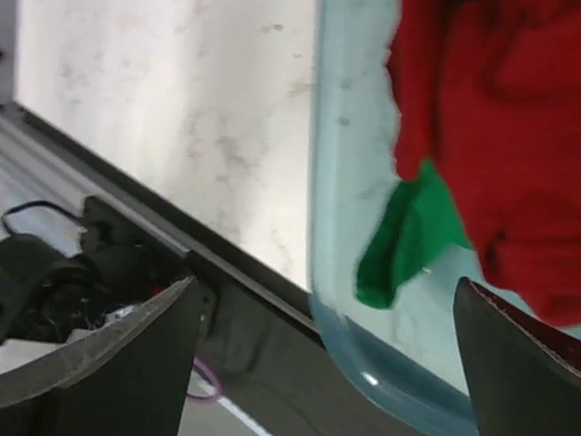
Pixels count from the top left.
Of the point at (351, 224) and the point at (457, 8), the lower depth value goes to the point at (457, 8).
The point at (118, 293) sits 469 mm from the camera.
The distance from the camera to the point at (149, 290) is 500 mm.
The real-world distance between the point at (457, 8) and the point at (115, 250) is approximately 371 mm.
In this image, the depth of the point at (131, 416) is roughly 102 mm.
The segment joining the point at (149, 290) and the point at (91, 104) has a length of 199 mm.
